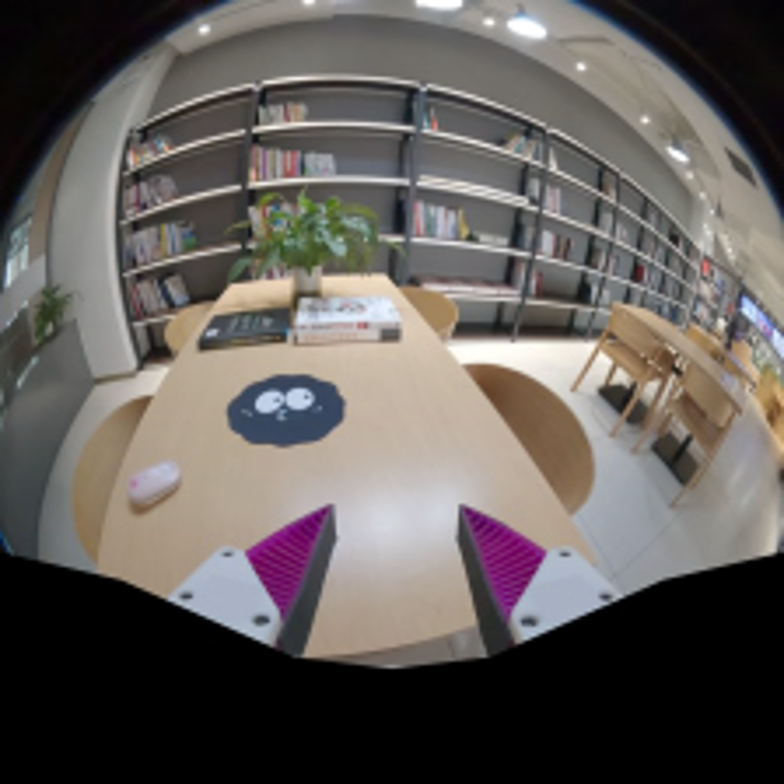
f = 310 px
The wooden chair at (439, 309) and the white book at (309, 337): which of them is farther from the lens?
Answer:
wooden chair
